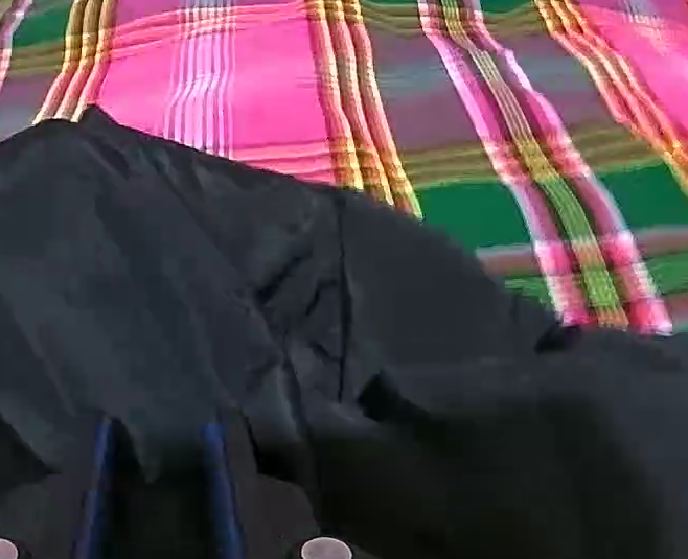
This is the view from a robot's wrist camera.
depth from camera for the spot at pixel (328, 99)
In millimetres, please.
270 mm
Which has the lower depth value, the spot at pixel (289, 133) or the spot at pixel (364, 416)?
the spot at pixel (364, 416)
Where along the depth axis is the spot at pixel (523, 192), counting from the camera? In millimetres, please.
233 mm
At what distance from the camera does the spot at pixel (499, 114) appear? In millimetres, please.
266 mm
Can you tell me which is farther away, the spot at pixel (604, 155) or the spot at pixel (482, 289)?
the spot at pixel (604, 155)
